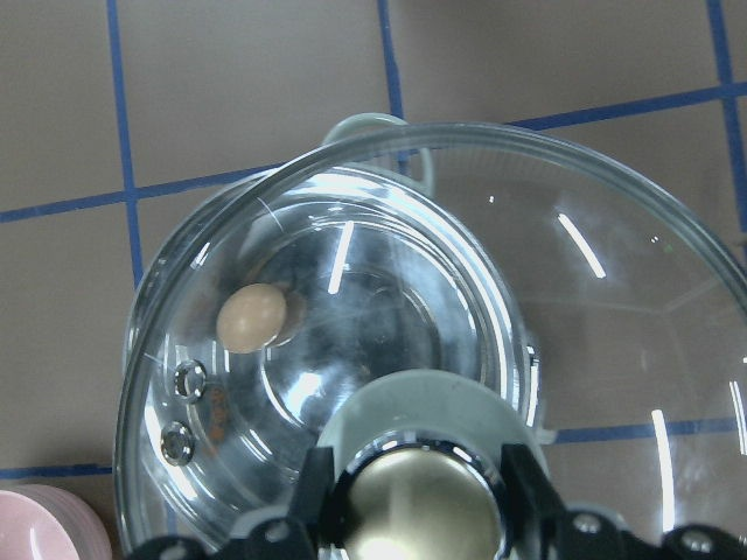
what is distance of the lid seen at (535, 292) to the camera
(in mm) Around 408 mm.
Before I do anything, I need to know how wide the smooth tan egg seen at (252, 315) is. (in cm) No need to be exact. Around 3 cm.
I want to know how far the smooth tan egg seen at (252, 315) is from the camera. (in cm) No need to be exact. Around 25 cm.
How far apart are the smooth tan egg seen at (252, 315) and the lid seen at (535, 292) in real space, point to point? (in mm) Around 239 mm.
